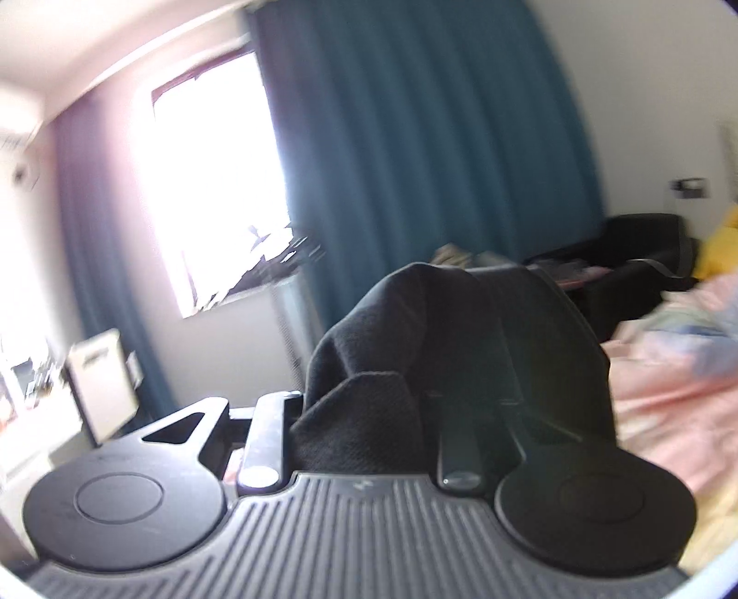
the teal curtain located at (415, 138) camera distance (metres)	1.46
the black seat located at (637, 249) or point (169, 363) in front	black seat located at (637, 249)
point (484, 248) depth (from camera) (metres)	1.52
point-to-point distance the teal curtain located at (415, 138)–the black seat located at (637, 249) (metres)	1.20
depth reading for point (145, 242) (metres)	1.59
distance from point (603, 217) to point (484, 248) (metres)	0.81
